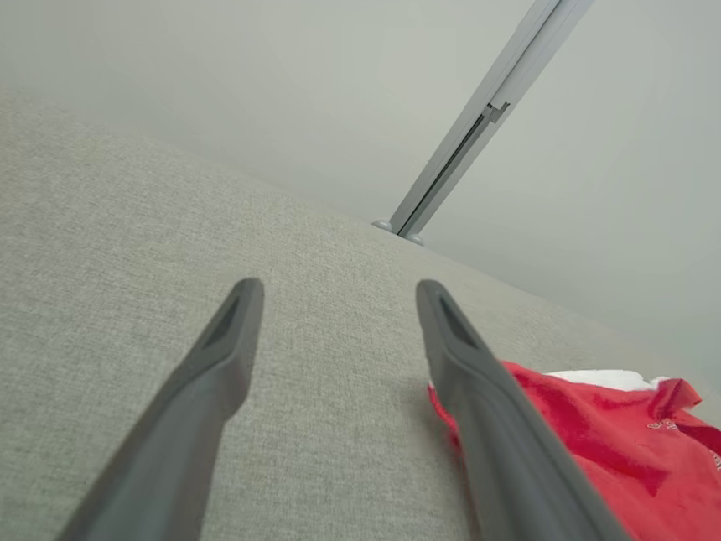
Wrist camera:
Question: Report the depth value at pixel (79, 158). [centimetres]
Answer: 26.5 centimetres

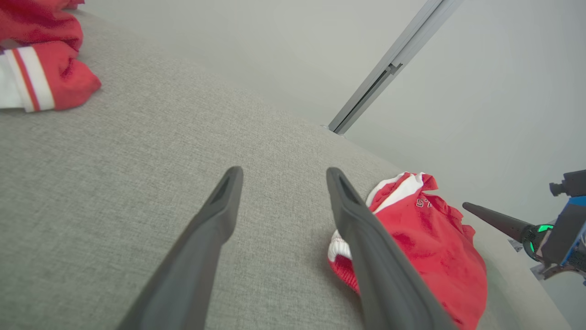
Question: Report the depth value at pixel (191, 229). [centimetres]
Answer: 7.1 centimetres

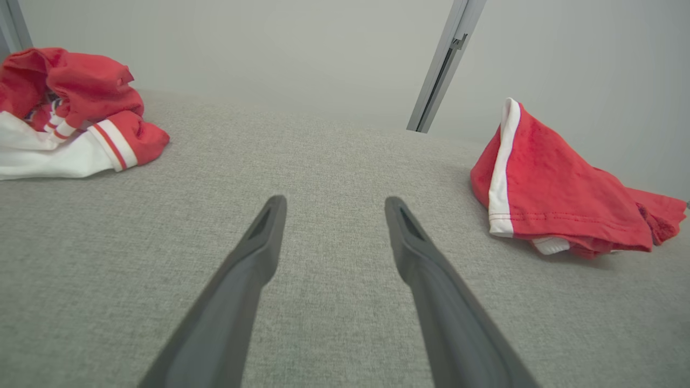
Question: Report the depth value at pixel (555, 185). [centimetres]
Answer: 22.7 centimetres

